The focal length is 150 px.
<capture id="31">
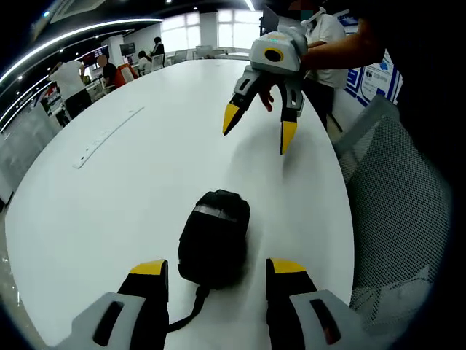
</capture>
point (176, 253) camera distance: 6.7 inches
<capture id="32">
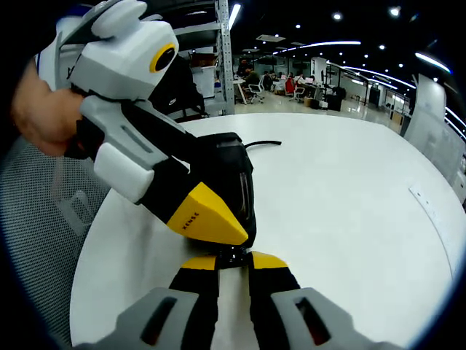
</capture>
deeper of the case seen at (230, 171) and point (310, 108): Point (310, 108)
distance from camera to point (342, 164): 9.2 inches
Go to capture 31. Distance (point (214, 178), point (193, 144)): 3.9 inches
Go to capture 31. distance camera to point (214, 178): 9.5 inches
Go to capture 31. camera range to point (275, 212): 8.1 inches
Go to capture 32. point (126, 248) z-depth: 5.1 inches
